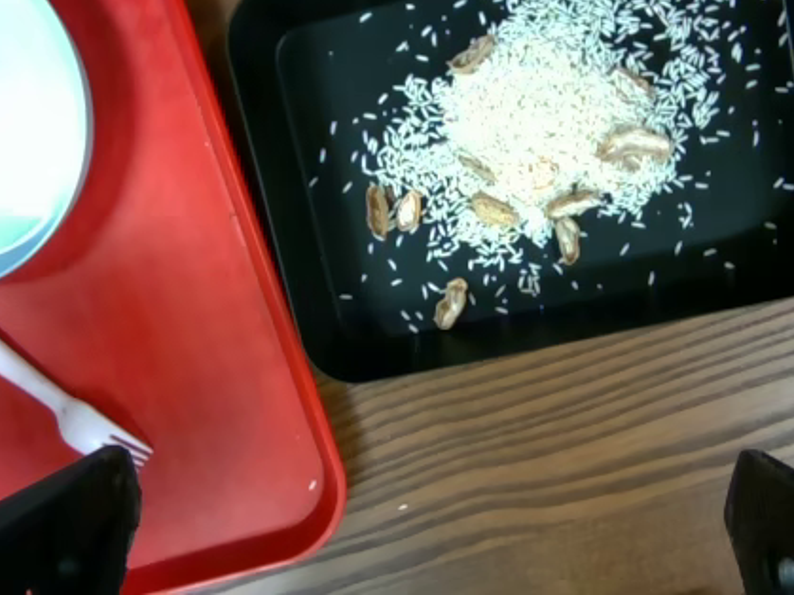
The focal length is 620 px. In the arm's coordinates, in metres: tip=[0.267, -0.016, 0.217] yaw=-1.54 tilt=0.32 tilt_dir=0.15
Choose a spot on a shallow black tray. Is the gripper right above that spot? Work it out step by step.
Shallow black tray: pixel (317, 61)
Spot straight below the gripper: (451, 272)
Offset right in the image: about -0.068 m
Offset up in the image: about 0.107 m
Image right, in the arm's axes = (cos(yaw), sin(yaw)) = (cos(-1.54), sin(-1.54)) = (0.031, -1.000)
Image up, in the arm's axes = (-sin(yaw), cos(yaw)) = (1.000, 0.031)
Move = offset right * image right + offset up * image up = -0.068 * (0.031, -1.000) + 0.107 * (1.000, 0.031) = (0.105, 0.071) m
Target = tip + move = (0.267, -0.016) + (0.105, 0.071) = (0.372, 0.055) m
Length of the move = sqrt(0.105^2 + 0.071^2) = 0.127 m
Lined up (within 0.02 m)? 0.127 >= 0.02, so no
